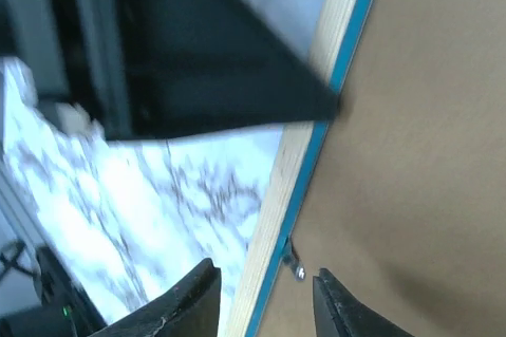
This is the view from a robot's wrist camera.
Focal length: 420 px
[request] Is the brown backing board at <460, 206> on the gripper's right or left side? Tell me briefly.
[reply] Right!
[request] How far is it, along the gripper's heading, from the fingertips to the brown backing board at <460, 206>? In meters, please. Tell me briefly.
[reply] 0.020 m ahead.
